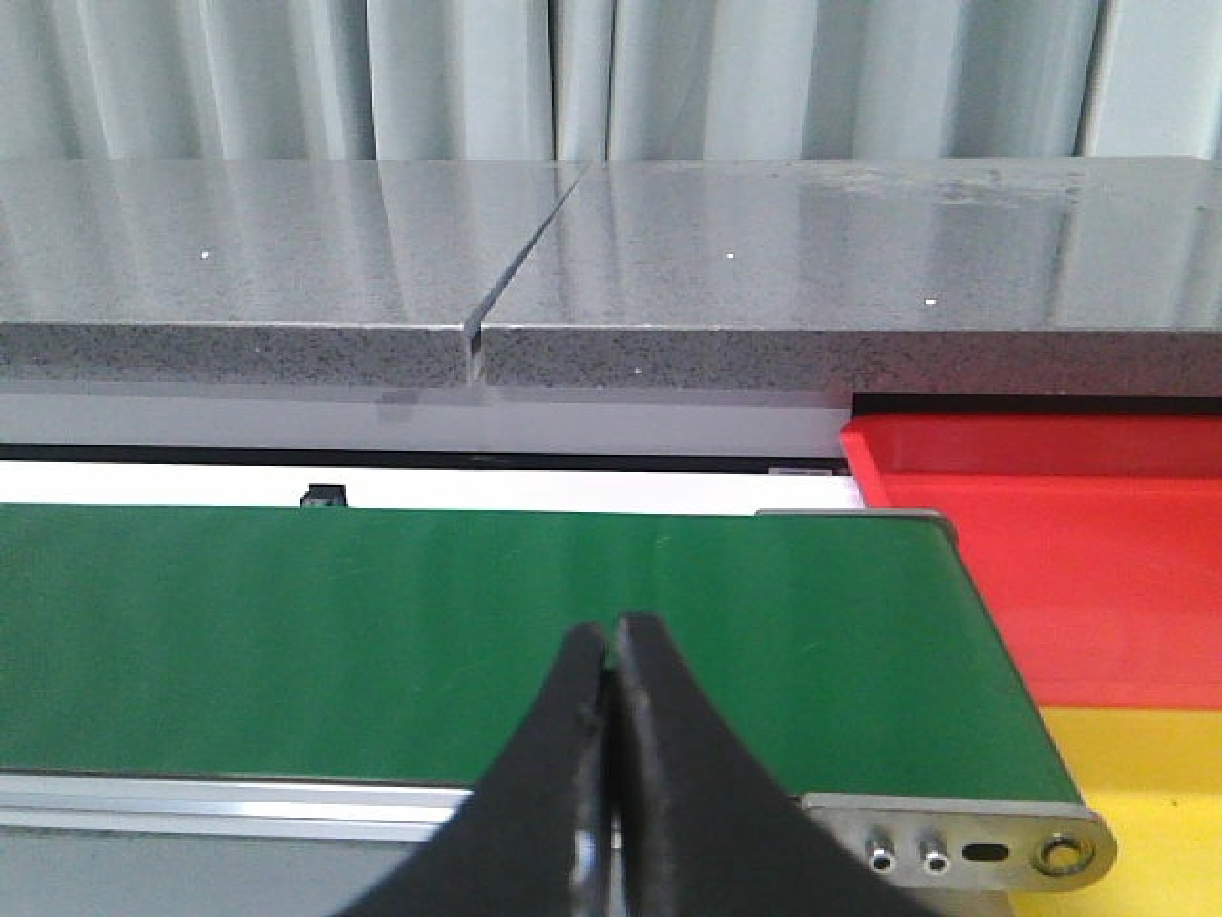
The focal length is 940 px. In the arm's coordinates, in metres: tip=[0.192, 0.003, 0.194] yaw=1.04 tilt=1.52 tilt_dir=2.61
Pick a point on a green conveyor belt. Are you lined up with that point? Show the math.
Green conveyor belt: at (367, 644)
Going straight down, the gripper lands: below the picture
Gap right in the picture ≈ -0.088 m
Gap up in the picture ≈ 0.170 m
Picture right, in the arm's axes = (cos(yaw), sin(yaw)) = (cos(1.04), sin(1.04)) = (0.506, 0.862)
Picture up, in the arm's axes = (-sin(yaw), cos(yaw)) = (-0.862, 0.506)
Move = gap right × picture right + gap up × picture up = -0.088 × (0.506, 0.862) + 0.170 × (-0.862, 0.506) = (-0.191, 0.010) m
Goal = tip + move = (0.192, 0.003) + (-0.191, 0.010) = (0.001, 0.013) m
Length of the move = √((-0.191)² + 0.010²) = 0.191 m
Lined up (within 0.02 m)? 0.191 ≥ 0.02, so no
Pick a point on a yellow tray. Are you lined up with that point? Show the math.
Yellow tray: at (1148, 765)
Going straight down, the gripper lands: below the picture
Gap right in the picture ≈ 0.185 m
Gap up in the picture ≈ 0.173 m
Picture right, in the arm's axes = (cos(yaw), sin(yaw)) = (cos(1.04), sin(1.04)) = (0.506, 0.862)
Picture up, in the arm's axes = (-sin(yaw), cos(yaw)) = (-0.862, 0.506)
Move = gap right × picture right + gap up × picture up = 0.185 × (0.506, 0.862) + 0.173 × (-0.862, 0.506) = (-0.056, 0.247) m
Goal = tip + move = (0.192, 0.003) + (-0.056, 0.247) = (0.136, 0.250) m
Length of the move = √((-0.056)² + 0.247²) = 0.253 m
Lined up (within 0.02 m)? 0.253 ≥ 0.02, so no
